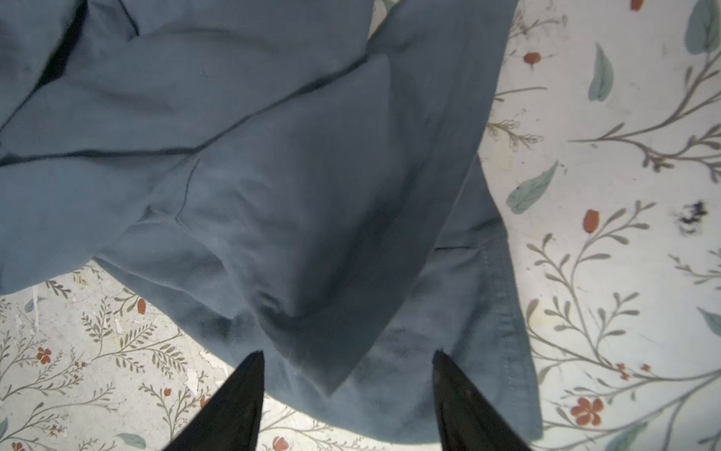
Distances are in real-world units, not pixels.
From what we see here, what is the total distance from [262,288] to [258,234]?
0.022m

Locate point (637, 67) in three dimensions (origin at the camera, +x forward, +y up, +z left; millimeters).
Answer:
(134, 72, -135)

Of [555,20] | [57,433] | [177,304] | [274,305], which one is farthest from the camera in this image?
[57,433]

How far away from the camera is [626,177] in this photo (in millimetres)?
140

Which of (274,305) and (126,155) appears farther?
(126,155)

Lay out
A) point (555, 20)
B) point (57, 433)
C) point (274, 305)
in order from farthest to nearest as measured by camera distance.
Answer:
point (57, 433), point (555, 20), point (274, 305)

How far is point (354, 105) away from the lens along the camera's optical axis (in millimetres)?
120

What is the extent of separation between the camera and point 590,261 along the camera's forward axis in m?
0.146

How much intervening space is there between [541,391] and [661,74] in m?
0.162

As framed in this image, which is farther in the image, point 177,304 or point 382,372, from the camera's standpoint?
point 177,304

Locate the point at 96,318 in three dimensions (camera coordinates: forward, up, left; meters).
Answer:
(0.191, -0.065, 0.195)

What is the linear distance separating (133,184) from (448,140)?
0.535 ft

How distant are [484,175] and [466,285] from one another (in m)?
0.057

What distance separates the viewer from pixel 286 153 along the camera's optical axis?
0.113 meters

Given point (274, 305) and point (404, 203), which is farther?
point (404, 203)

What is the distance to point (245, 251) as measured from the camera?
0.116m

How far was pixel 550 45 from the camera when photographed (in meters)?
0.138

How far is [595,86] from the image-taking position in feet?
0.451

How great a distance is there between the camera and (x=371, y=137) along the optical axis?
4.95 inches

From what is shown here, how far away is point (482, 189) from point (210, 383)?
211 millimetres

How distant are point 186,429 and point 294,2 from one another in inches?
6.10

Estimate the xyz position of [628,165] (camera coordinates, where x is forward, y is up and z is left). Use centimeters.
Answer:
(13.9, 2.8, -13.4)

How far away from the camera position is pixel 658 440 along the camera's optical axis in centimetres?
15.1
